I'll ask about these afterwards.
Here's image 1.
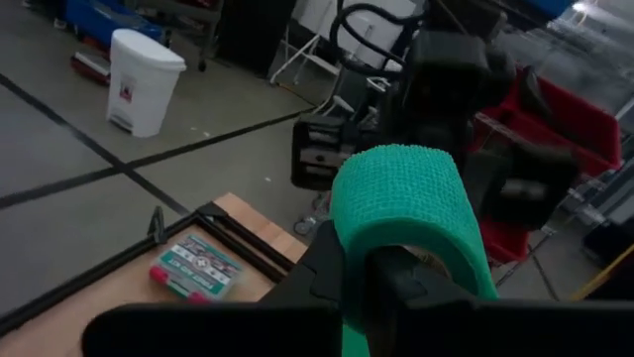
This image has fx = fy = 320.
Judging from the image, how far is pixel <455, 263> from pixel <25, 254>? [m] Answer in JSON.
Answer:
{"result_m": 1.72}
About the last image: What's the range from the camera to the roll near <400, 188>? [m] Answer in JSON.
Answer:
{"result_m": 0.09}
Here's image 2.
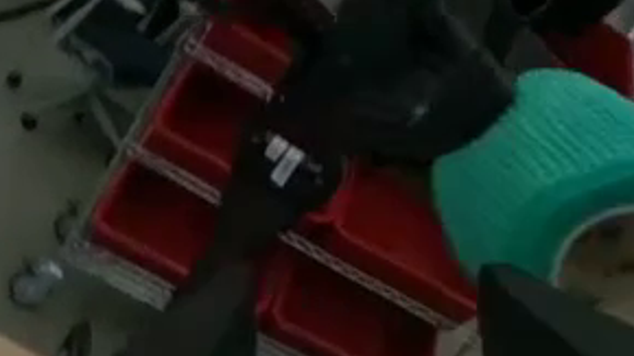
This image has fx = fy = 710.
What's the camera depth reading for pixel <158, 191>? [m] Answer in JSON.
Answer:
{"result_m": 2.09}
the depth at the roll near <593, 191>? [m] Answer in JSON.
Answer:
{"result_m": 0.15}
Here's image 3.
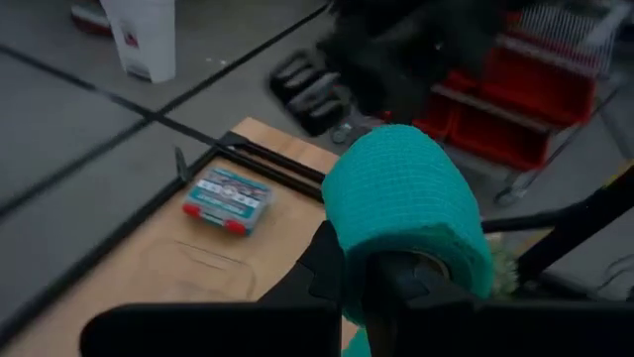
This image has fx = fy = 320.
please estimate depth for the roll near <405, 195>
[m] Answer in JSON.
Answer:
{"result_m": 0.09}
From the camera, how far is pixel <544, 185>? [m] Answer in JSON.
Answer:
{"result_m": 2.40}
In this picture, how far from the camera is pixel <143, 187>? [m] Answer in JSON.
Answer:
{"result_m": 1.59}
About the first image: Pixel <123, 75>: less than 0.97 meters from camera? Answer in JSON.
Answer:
{"result": false}
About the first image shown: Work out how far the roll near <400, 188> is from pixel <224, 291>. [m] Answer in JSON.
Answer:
{"result_m": 0.59}
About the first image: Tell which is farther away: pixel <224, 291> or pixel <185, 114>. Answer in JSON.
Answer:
{"result": "pixel <185, 114>"}
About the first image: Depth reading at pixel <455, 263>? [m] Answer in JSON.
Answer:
{"result_m": 0.08}
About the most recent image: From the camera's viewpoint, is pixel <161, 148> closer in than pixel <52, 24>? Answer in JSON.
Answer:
{"result": true}
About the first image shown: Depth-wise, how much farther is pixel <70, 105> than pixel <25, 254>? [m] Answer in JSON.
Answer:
{"result_m": 0.92}
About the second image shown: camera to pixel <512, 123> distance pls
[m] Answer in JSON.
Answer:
{"result_m": 0.18}
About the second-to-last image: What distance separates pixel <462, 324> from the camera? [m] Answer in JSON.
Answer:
{"result_m": 2.16}
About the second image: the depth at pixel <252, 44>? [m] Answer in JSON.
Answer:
{"result_m": 1.85}
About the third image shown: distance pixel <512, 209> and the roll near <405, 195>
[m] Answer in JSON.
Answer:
{"result_m": 2.38}
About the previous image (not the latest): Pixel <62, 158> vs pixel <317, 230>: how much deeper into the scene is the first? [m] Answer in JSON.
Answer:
{"result_m": 0.82}
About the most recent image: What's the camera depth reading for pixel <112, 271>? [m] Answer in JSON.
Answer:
{"result_m": 0.54}
